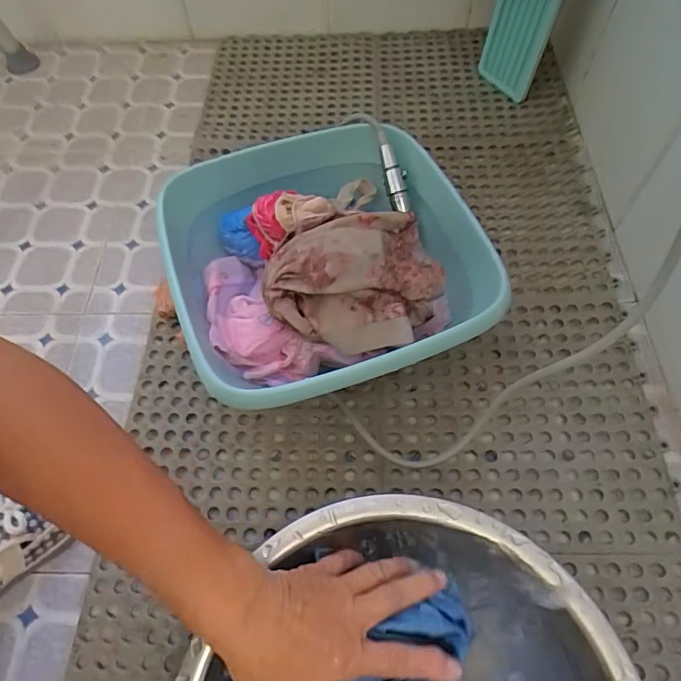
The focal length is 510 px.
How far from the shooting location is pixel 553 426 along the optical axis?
54.8 centimetres

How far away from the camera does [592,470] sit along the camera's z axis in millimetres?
523

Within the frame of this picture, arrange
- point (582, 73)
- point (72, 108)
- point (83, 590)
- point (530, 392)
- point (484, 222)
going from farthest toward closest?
point (72, 108)
point (582, 73)
point (484, 222)
point (530, 392)
point (83, 590)

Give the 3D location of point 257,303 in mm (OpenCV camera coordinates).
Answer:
(-87, -39, 531)

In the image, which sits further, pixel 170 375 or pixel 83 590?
pixel 170 375

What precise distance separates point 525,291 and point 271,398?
36.8cm

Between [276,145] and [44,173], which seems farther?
[44,173]

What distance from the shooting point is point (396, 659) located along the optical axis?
0.354 meters

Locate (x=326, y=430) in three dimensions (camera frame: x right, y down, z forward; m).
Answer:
(-0.016, 0.099, 0.558)

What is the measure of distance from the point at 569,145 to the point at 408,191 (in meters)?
0.317

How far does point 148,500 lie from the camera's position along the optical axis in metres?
0.307

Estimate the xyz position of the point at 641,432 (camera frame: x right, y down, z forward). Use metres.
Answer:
(0.319, 0.097, 0.537)

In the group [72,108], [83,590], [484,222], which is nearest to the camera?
[83,590]

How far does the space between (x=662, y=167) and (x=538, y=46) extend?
31.5cm

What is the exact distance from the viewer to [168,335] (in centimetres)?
62.1

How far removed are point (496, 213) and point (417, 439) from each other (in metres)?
0.359

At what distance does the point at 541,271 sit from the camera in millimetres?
653

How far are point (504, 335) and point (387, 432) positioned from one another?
0.598 ft

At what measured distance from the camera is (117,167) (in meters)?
0.809

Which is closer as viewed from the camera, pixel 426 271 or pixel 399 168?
pixel 426 271

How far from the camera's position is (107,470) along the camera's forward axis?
0.982ft

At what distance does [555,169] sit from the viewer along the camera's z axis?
747 millimetres

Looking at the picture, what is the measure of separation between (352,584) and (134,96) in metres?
0.872
